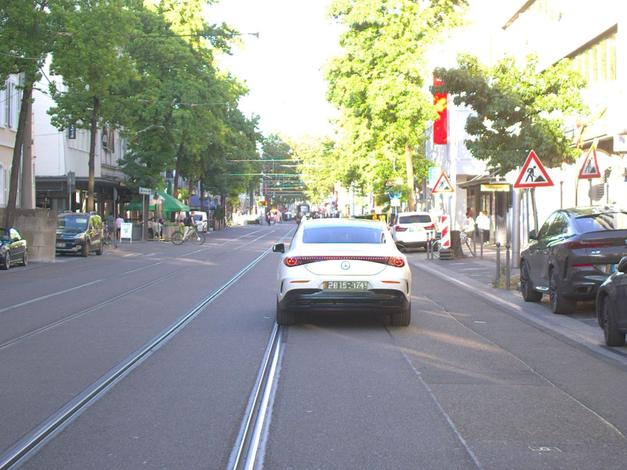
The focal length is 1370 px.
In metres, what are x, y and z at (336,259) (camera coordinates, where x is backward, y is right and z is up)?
(-17.52, 0.30, -0.31)

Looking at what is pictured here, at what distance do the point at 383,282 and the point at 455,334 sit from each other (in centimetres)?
118

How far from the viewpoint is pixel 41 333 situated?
57.4 feet

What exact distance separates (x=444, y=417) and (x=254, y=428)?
148 centimetres

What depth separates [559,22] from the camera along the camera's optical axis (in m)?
52.7

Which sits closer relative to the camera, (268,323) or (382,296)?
(382,296)

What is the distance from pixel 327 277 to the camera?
17415mm

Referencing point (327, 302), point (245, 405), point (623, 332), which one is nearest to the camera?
point (245, 405)

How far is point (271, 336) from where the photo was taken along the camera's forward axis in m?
16.9

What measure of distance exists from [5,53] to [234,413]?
35410 mm

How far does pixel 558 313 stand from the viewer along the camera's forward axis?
21.6 m

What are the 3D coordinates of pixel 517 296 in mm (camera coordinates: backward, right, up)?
(-25927, 3853, -1162)

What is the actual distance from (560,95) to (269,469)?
2168cm

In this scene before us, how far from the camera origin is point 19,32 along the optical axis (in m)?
44.3

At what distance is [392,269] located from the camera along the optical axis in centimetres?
1746

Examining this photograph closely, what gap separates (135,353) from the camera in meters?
14.7

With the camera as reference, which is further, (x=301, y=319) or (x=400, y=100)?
(x=400, y=100)

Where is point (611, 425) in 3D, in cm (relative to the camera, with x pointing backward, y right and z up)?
(-995, 217, -138)

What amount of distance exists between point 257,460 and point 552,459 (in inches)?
71.9

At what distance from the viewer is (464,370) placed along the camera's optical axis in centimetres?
1335

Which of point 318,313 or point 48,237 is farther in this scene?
point 48,237

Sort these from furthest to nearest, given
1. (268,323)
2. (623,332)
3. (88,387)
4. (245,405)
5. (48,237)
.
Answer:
(48,237) → (268,323) → (623,332) → (88,387) → (245,405)

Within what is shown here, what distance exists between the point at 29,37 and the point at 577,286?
27651mm
